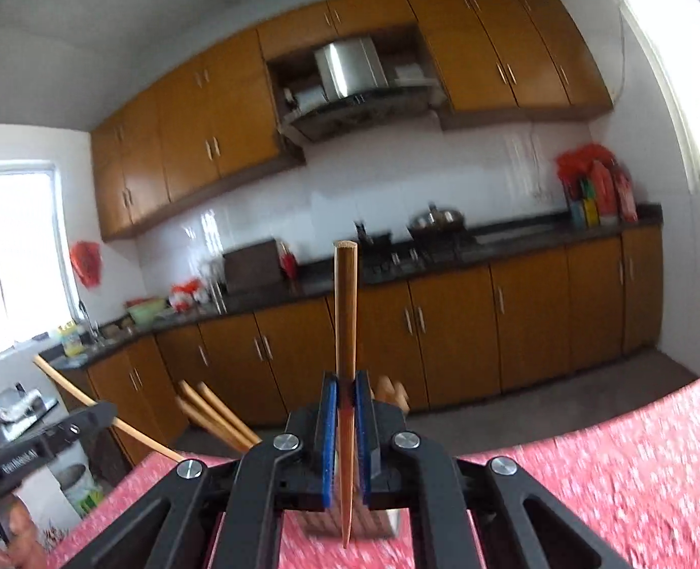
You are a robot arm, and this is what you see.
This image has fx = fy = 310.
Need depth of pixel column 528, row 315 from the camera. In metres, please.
1.290
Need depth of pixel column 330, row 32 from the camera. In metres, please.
1.339
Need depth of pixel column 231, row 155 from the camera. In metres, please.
1.564
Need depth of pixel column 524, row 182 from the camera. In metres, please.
1.676
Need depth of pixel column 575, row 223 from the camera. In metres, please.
1.504
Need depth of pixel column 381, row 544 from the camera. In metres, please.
0.279
